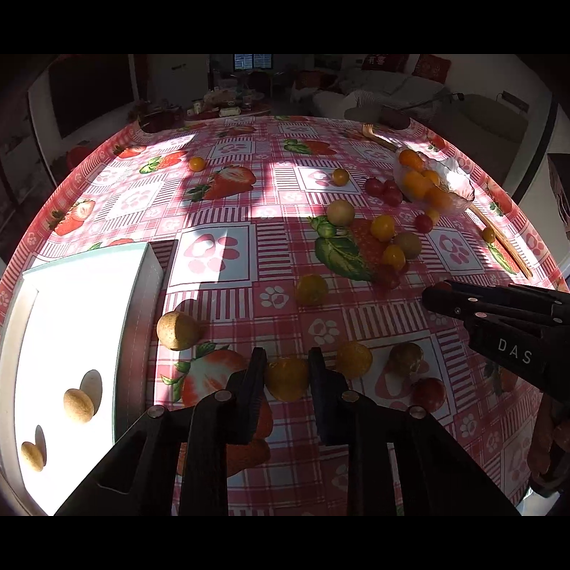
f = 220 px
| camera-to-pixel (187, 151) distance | 31.8 cm. |
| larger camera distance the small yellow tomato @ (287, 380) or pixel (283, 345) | Pixel (283, 345). |
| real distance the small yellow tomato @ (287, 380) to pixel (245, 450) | 4.8 cm. |
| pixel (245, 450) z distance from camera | 9.4 cm. |
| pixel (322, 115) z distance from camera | 165.7 cm. |
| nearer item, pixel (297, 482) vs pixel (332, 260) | Pixel (297, 482). |
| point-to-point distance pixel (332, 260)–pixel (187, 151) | 34.1 cm. |
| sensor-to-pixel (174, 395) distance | 10.8 cm. |
